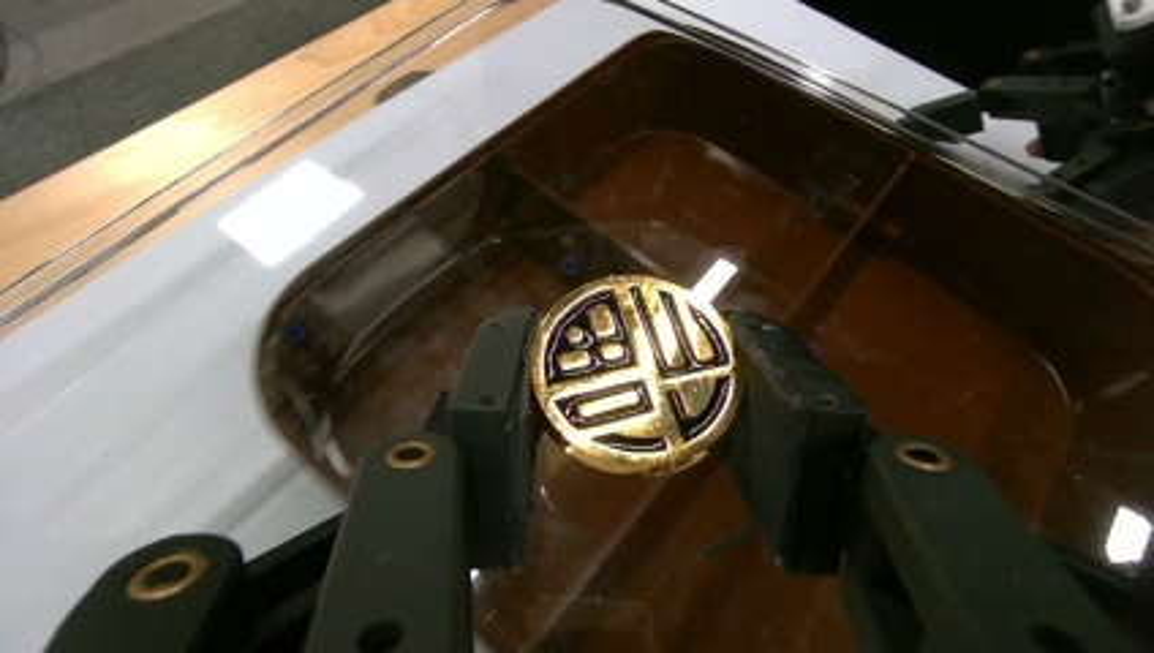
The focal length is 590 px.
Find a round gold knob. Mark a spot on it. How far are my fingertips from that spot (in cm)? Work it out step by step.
Where the fingertips would meet: at (627, 366), depth ≈ 11.4 cm
Round gold knob: at (632, 371), depth ≈ 8.6 cm
Forward = object depth − fingertip depth = 8.6 − 11.4 = -2.8 cm
Right of the fingertips ≈ -0.2 cm
Down from the fingertips ≈ -0.1 cm
Total distance = √(forward² + right² + down²) = √((-2.8)² + (-0.2)² + (-0.1)²) = 2.8 cm
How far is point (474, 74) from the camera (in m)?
0.346
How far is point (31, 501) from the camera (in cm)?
20.7
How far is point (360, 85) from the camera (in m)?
0.339
